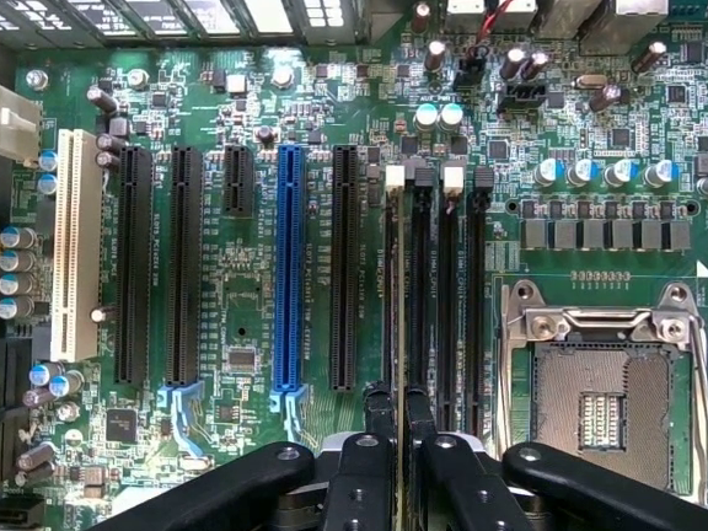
Range to the ram @ column 393, row 301?
A) 32.2 centimeters
B) 57.8 centimeters
C) 17.9 centimeters
Answer: C)
Range to pixel column 132, row 407?
A) 39.6 centimeters
B) 18.8 centimeters
C) 83.6 centimeters
Answer: B)
Range to pixel column 150, row 121?
A) 56.8 centimeters
B) 19.1 centimeters
C) 27.5 centimeters
D) 39.5 centimeters
Answer: B)
Range to pixel column 51, row 412?
A) 19.0 centimeters
B) 29.0 centimeters
Answer: A)
Range to pixel column 554, row 370?
A) 17.6 centimeters
B) 11.1 centimeters
C) 7.0 centimeters
Answer: A)
Range to pixel column 15, row 223?
A) 37.5 centimeters
B) 19.3 centimeters
Answer: B)
